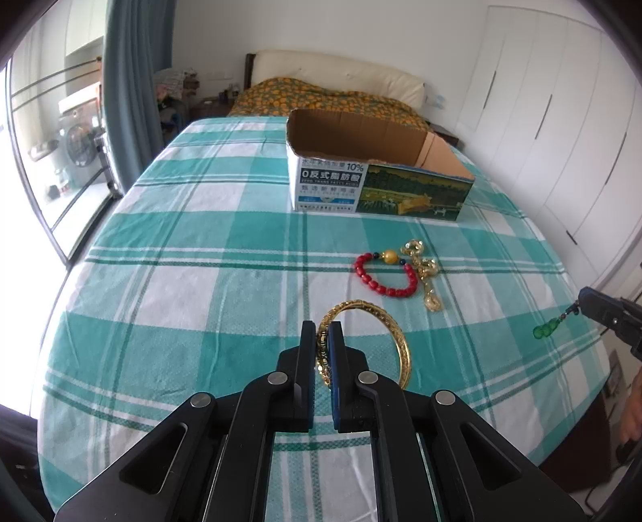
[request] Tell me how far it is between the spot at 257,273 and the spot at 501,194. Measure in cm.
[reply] 63.6
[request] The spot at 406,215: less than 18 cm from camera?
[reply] nope
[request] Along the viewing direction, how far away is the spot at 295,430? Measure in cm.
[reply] 6.5
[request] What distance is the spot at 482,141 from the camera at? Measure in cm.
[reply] 199.0
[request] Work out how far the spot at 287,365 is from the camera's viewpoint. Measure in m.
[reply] 0.087
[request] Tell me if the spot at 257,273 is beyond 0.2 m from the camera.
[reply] yep
